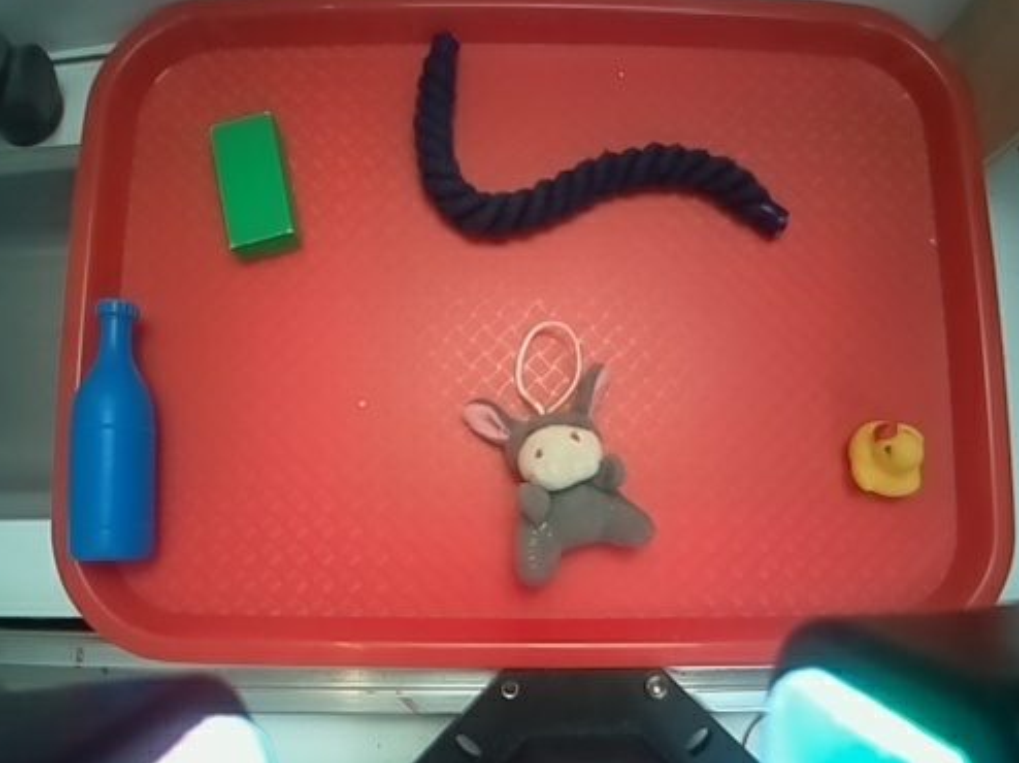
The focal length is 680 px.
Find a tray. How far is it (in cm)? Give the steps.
Position in the image: (339, 516)
Endpoints: (64, 328), (997, 328)
Size in the image = 997 - 64 = 933 px
Physical size ≈ 40.8 cm
Distance from the camera = focal length × physical size / size in the image = 680 × 40.8 / 933 = 29.7 cm
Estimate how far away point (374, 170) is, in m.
0.299
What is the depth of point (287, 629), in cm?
27.8
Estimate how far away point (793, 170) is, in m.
0.306
